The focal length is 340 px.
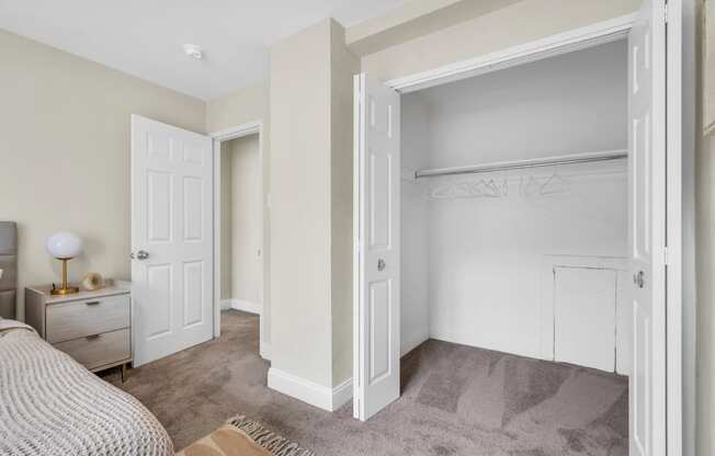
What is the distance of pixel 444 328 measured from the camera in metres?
3.41

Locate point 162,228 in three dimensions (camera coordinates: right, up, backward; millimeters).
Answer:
(-1704, -5, -2961)

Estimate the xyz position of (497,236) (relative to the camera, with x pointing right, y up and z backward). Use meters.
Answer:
(1.30, -0.08, -3.15)

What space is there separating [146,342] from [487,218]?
3176mm

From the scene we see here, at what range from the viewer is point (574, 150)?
282 centimetres

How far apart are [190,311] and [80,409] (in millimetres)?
2385

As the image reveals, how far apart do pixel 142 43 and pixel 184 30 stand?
0.43 metres

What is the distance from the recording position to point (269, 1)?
1961 mm

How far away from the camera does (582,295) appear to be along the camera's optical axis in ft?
9.04

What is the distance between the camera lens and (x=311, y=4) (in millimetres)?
1988

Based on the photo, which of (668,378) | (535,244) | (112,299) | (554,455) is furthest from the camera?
(535,244)

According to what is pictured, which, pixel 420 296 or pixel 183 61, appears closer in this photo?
pixel 183 61

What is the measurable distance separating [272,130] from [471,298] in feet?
7.73

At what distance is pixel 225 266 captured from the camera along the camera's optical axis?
469cm

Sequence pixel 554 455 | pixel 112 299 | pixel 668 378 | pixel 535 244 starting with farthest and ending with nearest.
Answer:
pixel 535 244, pixel 112 299, pixel 554 455, pixel 668 378

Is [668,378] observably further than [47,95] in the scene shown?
No

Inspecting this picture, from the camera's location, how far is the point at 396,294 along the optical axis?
2252mm

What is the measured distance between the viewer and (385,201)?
7.12 ft

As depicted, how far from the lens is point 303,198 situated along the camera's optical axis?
2.25 m

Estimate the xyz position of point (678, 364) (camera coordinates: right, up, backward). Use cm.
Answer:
(107, -45, -112)

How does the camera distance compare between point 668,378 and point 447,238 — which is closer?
point 668,378

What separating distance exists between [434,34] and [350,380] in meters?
2.30

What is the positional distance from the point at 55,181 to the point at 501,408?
3.50m
